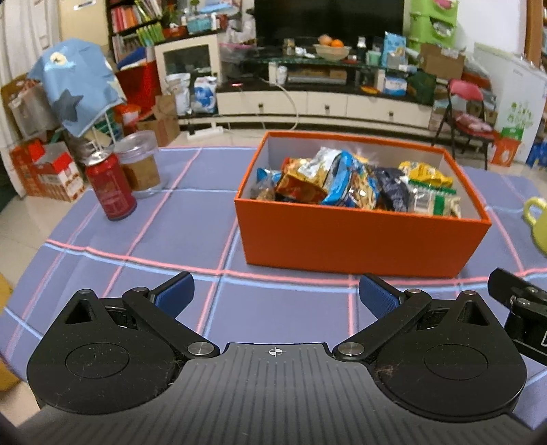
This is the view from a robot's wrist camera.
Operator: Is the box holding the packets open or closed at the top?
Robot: The box is open at the top.
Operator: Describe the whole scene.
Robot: A table with a checked cloth holds an open box of colourful packets, with a can and a lidded container off to the left. Dark gripper fingers reach in from the bottom of the view. Behind the table are a cabinet, plants, a chair and various household items.
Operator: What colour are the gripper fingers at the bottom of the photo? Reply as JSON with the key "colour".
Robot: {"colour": "black"}
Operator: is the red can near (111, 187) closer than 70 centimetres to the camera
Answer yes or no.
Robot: yes
